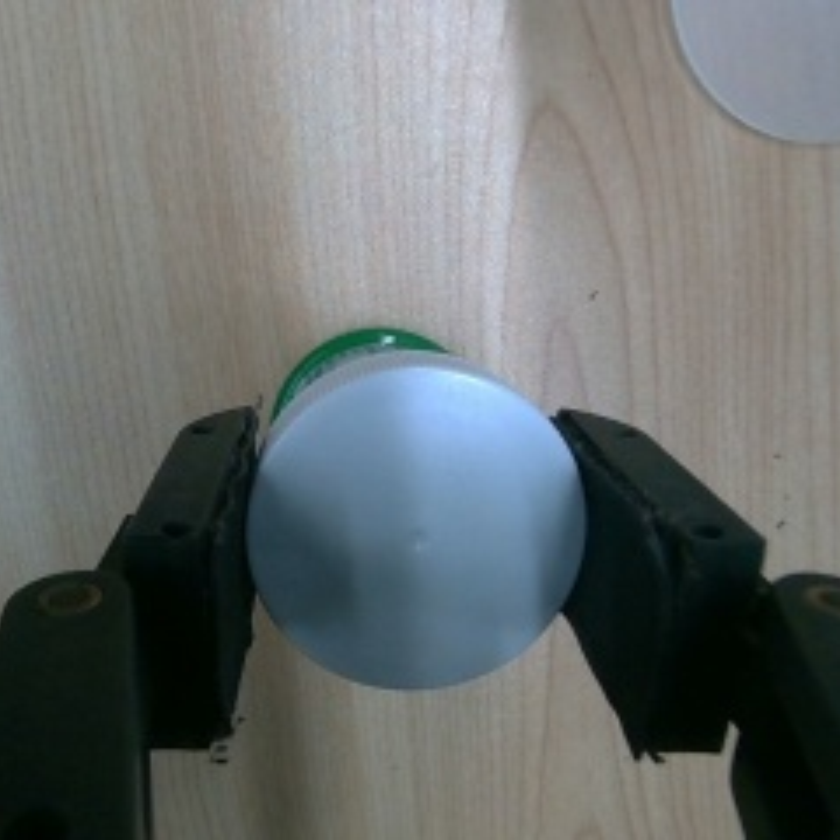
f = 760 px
How much jaw opening does the grey lid require in centimeters? Roughly is fine.
approximately 3 cm

What's the camera depth reading for the grey lid in centimeters? Roughly is fine.
approximately 8 cm

